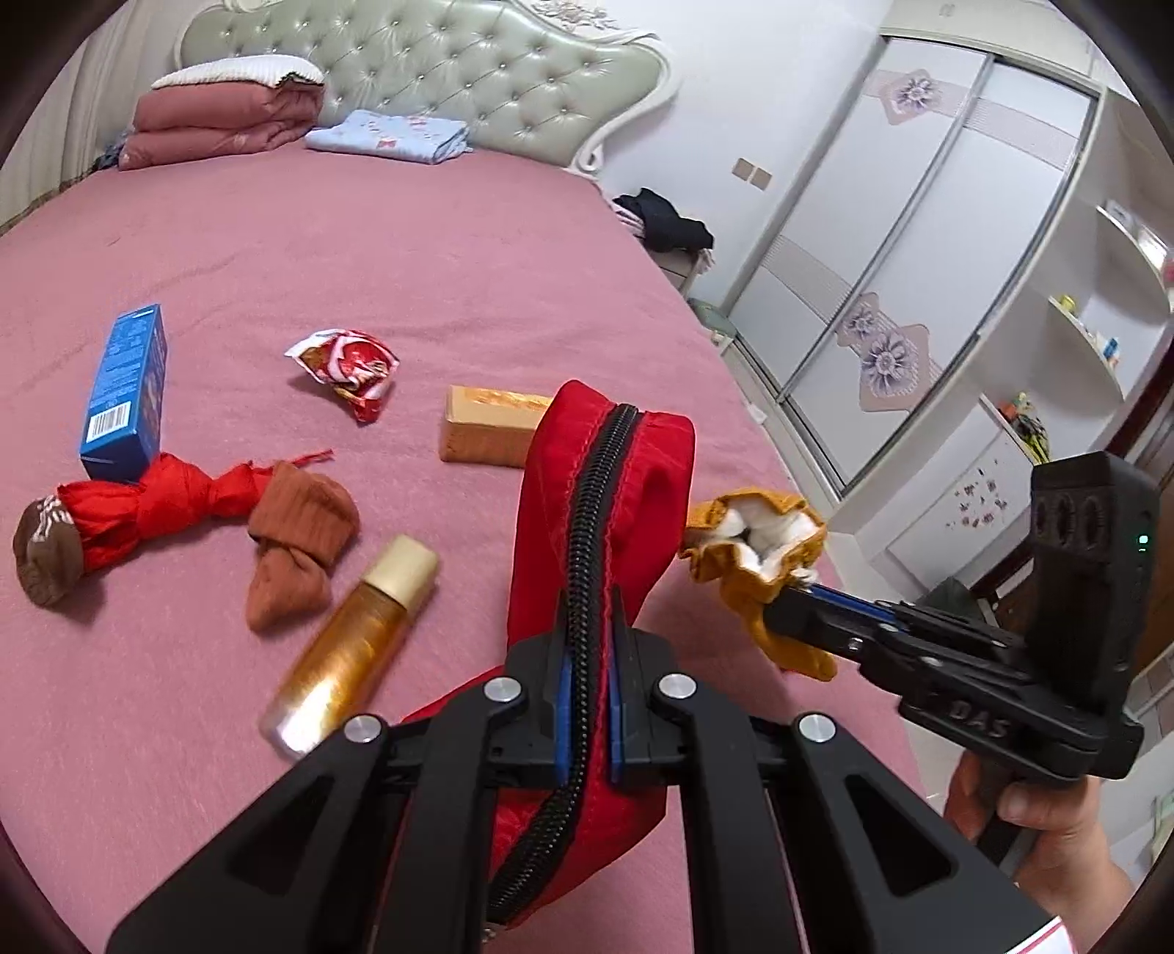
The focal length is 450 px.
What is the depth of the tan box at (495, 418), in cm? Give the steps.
Physical span ≈ 4.9 cm
Opposite edges: (491, 464), (499, 390)
Span in the image = √((499 − 491)² + (464 − 390)²) = 74 px
Depth = focal length × physical span ÷ span in the image = 450 × 4.9 ÷ 74 = 29.8 cm
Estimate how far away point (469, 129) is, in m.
1.19
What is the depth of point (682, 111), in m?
1.33
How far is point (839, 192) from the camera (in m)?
1.36
